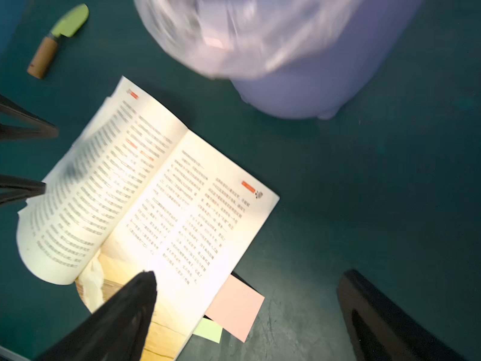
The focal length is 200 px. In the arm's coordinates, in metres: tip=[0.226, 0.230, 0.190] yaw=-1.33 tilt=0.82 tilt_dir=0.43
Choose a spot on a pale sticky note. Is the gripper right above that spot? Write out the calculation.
Pale sticky note: pixel (234, 309)
Spot straight below the gripper: (270, 263)
Offset right in the image ≈ -0.046 m
Offset up in the image ≈ -0.049 m
Image right, in the arm's axes = (cos(yaw), sin(yaw)) = (cos(-1.33), sin(-1.33)) = (0.238, -0.971)
Image up, in the arm's axes = (-sin(yaw), cos(yaw)) = (0.971, 0.238)
Move = offset right × image right + offset up × image up = -0.046 × (0.238, -0.971) + (-0.049) × (0.971, 0.238) = (-0.059, 0.033) m
Target = tip + move = (0.226, 0.230) + (-0.059, 0.033) = (0.167, 0.263) m
Distance to move = √((-0.059)² + 0.033²) = 0.068 m
Lined up (within 0.02 m)? 0.068 ≥ 0.02, so no
